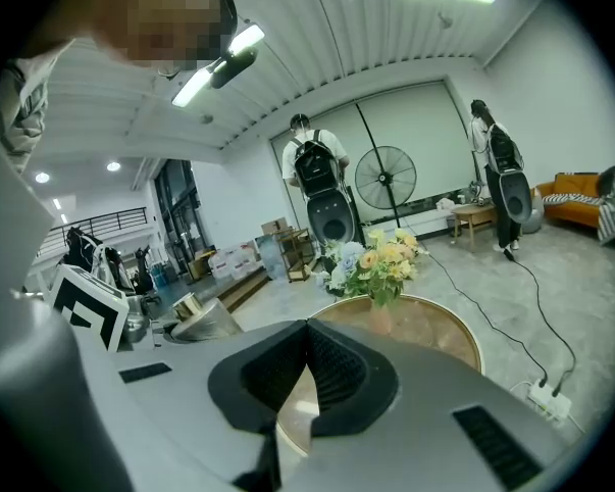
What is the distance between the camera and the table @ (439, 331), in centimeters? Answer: 34.9 centimeters
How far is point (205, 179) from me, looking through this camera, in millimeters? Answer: 3087 millimeters
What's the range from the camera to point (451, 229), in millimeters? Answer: 1832 millimeters
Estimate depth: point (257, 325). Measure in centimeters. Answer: 137.6 centimeters
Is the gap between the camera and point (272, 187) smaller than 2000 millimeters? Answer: no
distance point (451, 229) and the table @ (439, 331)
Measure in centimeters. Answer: 235.8 centimeters
